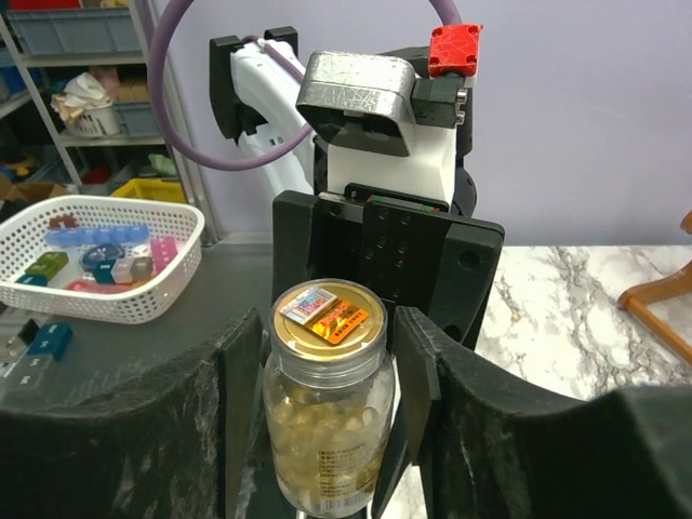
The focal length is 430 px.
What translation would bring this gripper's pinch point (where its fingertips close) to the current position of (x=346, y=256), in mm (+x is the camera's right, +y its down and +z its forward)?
(6, -21, 67)

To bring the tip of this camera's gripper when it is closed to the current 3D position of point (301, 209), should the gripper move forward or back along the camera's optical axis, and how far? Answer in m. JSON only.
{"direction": "forward", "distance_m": 0.040}

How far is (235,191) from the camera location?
780 mm

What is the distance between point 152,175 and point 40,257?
175.2 centimetres

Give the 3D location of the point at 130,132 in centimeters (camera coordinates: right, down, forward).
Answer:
(-109.4, -64.9, 212.1)

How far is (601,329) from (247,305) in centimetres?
53.9

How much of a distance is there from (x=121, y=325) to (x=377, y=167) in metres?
0.605

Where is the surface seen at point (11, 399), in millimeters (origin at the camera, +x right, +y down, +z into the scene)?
(-434, 178, 542)

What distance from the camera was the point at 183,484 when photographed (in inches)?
2.74

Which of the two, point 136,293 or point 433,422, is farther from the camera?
point 136,293

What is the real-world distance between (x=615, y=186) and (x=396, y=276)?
0.709 m

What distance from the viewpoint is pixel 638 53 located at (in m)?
0.605

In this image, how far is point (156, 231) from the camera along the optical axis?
2.600 feet

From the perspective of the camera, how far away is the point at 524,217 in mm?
783

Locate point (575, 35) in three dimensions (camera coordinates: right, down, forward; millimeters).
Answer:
(321, -319, 593)

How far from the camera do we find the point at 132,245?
0.777 meters

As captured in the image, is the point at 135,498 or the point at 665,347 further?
the point at 665,347

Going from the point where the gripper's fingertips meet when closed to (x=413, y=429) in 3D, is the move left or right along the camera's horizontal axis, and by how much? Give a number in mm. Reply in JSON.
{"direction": "right", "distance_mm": 23}

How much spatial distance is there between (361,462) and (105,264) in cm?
66.6

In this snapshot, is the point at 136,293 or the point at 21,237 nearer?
the point at 136,293

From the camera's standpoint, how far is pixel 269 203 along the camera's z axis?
2.598 ft

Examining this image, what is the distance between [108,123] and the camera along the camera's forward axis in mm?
2079

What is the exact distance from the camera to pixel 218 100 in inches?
18.92

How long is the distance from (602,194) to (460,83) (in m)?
0.722

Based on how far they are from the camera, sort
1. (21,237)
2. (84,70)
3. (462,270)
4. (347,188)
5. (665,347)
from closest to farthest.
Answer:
(462,270) → (347,188) → (665,347) → (21,237) → (84,70)

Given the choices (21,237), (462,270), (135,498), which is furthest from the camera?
(21,237)

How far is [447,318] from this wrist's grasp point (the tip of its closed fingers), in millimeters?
55
